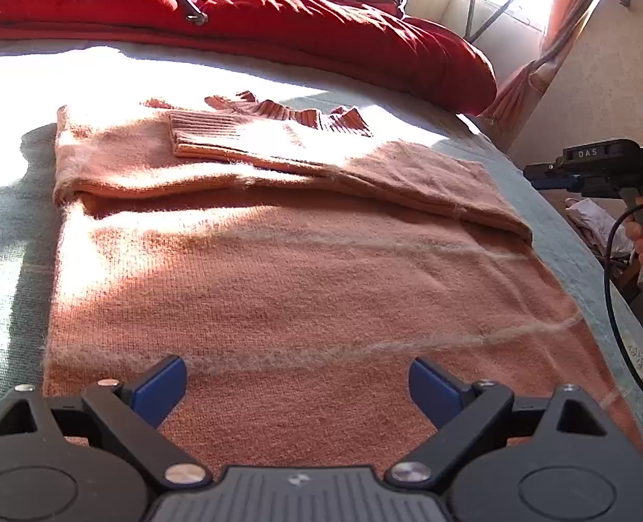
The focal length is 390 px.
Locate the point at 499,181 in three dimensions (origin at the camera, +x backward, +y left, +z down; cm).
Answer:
(-61.6, -31.4, -14.0)

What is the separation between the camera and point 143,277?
182 millimetres

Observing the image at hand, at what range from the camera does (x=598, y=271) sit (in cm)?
55.6

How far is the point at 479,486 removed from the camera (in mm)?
52

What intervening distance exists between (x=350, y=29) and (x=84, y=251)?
66.0cm

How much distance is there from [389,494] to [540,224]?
2.021ft

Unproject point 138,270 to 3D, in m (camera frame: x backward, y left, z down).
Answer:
(-0.183, 0.095, 0.005)

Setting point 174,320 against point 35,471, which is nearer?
point 35,471

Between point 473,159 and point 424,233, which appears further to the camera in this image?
point 473,159

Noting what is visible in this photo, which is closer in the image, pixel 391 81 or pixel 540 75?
pixel 391 81

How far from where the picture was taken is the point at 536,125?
163.9 cm

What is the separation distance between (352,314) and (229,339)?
77 mm

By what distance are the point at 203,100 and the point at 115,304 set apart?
0.297 meters

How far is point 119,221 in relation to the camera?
199mm

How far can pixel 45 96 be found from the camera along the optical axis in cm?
29.4

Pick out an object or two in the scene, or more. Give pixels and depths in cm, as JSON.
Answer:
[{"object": "ribbed cuff", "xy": [210, 133], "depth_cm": 28.1}, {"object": "small metal clamp", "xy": [194, 7], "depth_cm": 51.3}, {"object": "salmon knitted sweater", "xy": [302, 273], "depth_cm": 22.9}]

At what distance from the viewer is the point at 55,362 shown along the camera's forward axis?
127mm

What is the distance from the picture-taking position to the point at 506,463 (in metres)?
0.057
